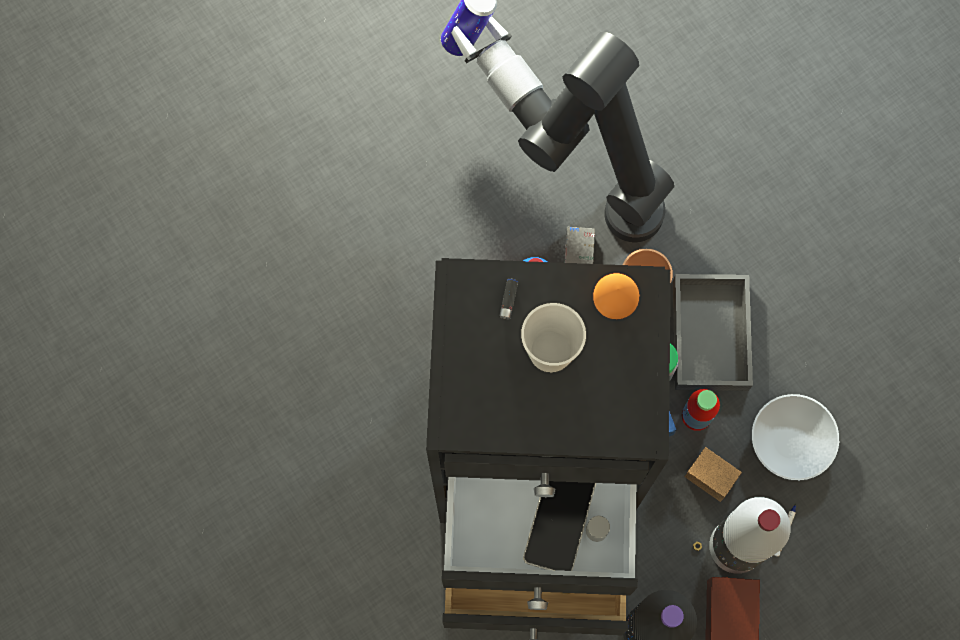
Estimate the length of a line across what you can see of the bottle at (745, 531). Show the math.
Actual size ≈ 8.2 cm
Edges: (730, 515), (769, 557)
Size in pixels = √((769 − 730)² + (557 − 515)²) = 57 px
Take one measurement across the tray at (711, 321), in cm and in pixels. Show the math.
Actual size ≈ 19.8 cm
Edges: (710, 274), (714, 389)
Size in pixels = √((714 − 710)² + (389 − 274)²) = 115 px
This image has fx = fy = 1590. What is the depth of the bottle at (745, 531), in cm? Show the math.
Depth = focal length × actual size / size in pixels = 1590 × 8.2 / 57 = 228.7 cm
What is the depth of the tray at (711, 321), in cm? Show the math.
Depth = focal length × actual size / size in pixels = 1590 × 19.8 / 115 = 273.8 cm
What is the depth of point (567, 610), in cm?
228.0
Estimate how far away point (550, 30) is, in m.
2.813
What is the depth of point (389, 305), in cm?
268.3
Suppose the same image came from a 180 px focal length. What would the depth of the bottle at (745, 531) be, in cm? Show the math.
Depth = focal length × actual size / size in pixels = 180 × 8.2 / 57 = 25.9 cm
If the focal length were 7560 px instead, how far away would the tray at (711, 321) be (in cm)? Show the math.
Depth = focal length × actual size / size in pixels = 7560 × 19.8 / 115 = 1301.6 cm
